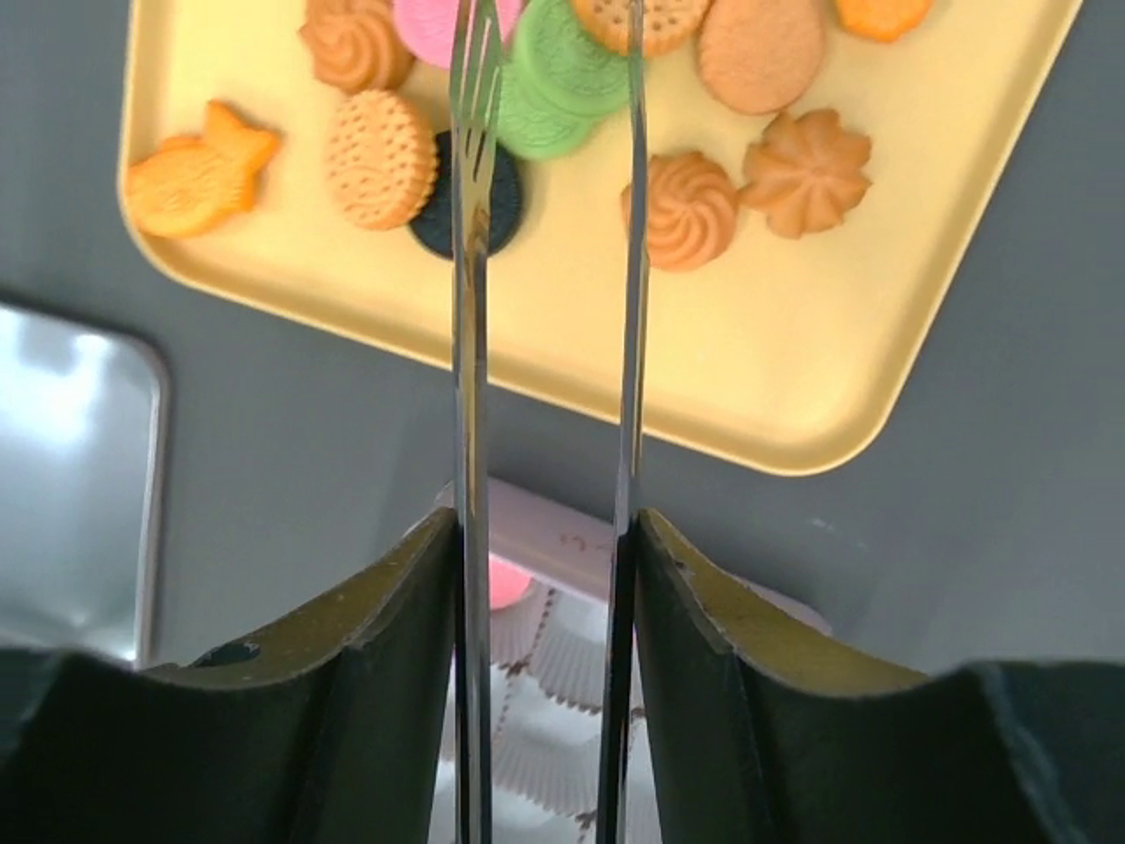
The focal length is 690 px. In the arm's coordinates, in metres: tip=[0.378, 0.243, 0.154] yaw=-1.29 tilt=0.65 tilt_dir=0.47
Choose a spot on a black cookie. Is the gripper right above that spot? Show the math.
Black cookie: pixel (431, 227)
Where the gripper would land: (594, 404)
Gap right in the image ~ -0.061 m
Gap up in the image ~ 0.066 m
Image right, in the arm's axes = (cos(yaw), sin(yaw)) = (cos(-1.29), sin(-1.29)) = (0.277, -0.961)
Image up, in the arm's axes = (-sin(yaw), cos(yaw)) = (0.961, 0.277)
Move = gap right * image right + gap up * image up = -0.061 * (0.277, -0.961) + 0.066 * (0.961, 0.277) = (0.047, 0.077) m
Goal = tip + move = (0.378, 0.243) + (0.047, 0.077) = (0.425, 0.320) m
Distance to move = sqrt(0.047**2 + 0.077**2) = 0.090 m
Lined up (within 0.02 m)? 0.090 >= 0.02, so no
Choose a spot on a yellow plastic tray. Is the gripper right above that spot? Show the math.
Yellow plastic tray: pixel (783, 347)
Where the gripper would land: (594, 404)
Gap right in the image ~ 0.071 m
Gap up in the image ~ 0.024 m
Image right, in the arm's axes = (cos(yaw), sin(yaw)) = (cos(-1.29), sin(-1.29)) = (0.277, -0.961)
Image up, in the arm's axes = (-sin(yaw), cos(yaw)) = (0.961, 0.277)
Move = gap right * image right + gap up * image up = 0.071 * (0.277, -0.961) + 0.024 * (0.961, 0.277) = (0.043, -0.062) m
Goal = tip + move = (0.378, 0.243) + (0.043, -0.062) = (0.421, 0.181) m
Distance to move = sqrt(0.043**2 + (-0.062)**2) = 0.075 m
Lined up (within 0.02 m)? 0.075 >= 0.02, so no
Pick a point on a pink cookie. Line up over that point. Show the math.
Pink cookie: pixel (510, 588)
Where the gripper would land: (594, 404)
Gap right in the image ~ -0.034 m
Gap up in the image ~ -0.082 m
Image right, in the arm's axes = (cos(yaw), sin(yaw)) = (cos(-1.29), sin(-1.29)) = (0.277, -0.961)
Image up, in the arm's axes = (-sin(yaw), cos(yaw)) = (0.961, 0.277)
Move = gap right * image right + gap up * image up = -0.034 * (0.277, -0.961) + (-0.082) * (0.961, 0.277) = (-0.088, 0.010) m
Goal = tip + move = (0.378, 0.243) + (-0.088, 0.010) = (0.290, 0.253) m
Distance to move = sqrt((-0.088)**2 + 0.010**2) = 0.089 m
Lined up before moving (within 0.02 m)? 0.089 >= 0.02, so no
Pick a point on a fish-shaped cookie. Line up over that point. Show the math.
Fish-shaped cookie: pixel (194, 183)
Where the gripper would land: (594, 404)
Gap right in the image ~ -0.151 m
Gap up in the image ~ 0.082 m
Image right, in the arm's axes = (cos(yaw), sin(yaw)) = (cos(-1.29), sin(-1.29)) = (0.277, -0.961)
Image up, in the arm's axes = (-sin(yaw), cos(yaw)) = (0.961, 0.277)
Move = gap right * image right + gap up * image up = -0.151 * (0.277, -0.961) + 0.082 * (0.961, 0.277) = (0.037, 0.168) m
Goal = tip + move = (0.378, 0.243) + (0.037, 0.168) = (0.415, 0.411) m
Distance to move = sqrt(0.037**2 + 0.168**2) = 0.172 m
Lined up before moving (within 0.02 m)? 0.172 >= 0.02, so no
